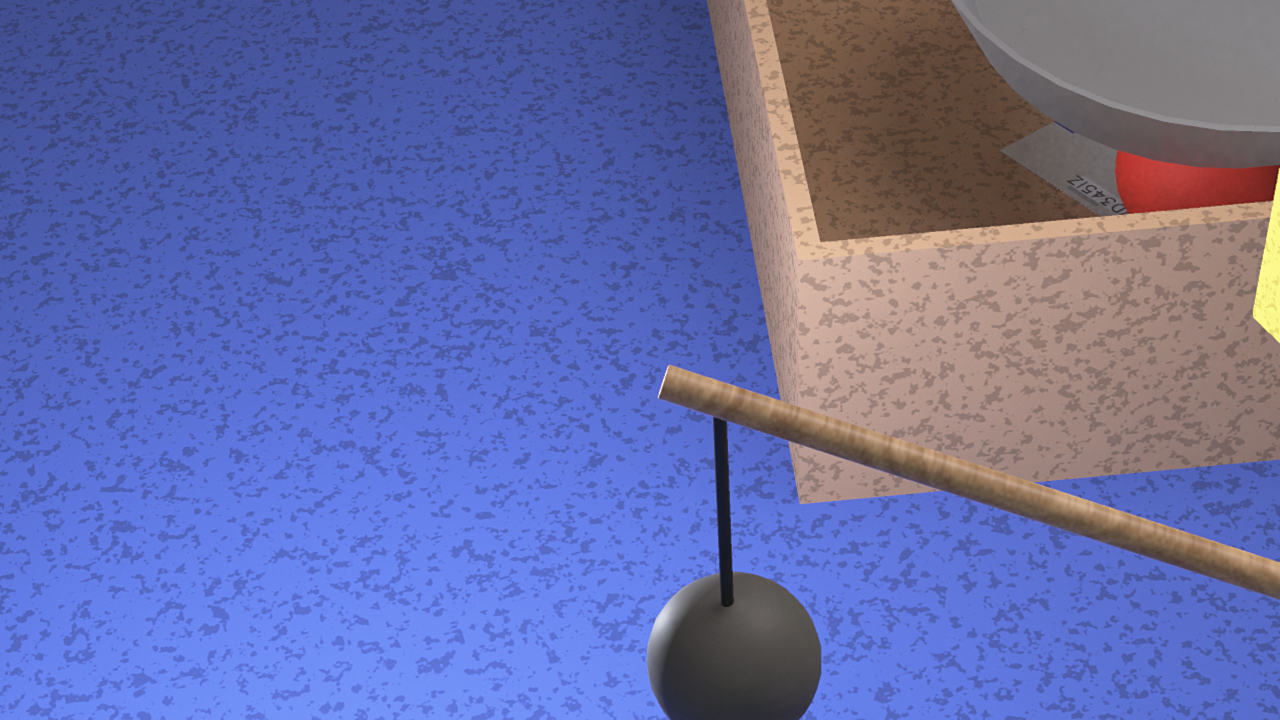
[request] Find which of point (984, 159) and the ball at (734, 653) lies farther from the camera.
[reply] Point (984, 159).
[request] Find which of point (690, 65) and point (1007, 589) lies farther from the camera.
[reply] Point (690, 65).
[request] Find which of point (1188, 259) and point (321, 390) lies farther from the camera.
[reply] Point (321, 390).
[request] Find which of point (973, 212) and point (1171, 360) lies farther from the camera.
[reply] Point (973, 212).
[request] Next, the distance between point (984, 159) and the ball at (734, 653). (Unit: inches)
[reply] About 25.6 inches.
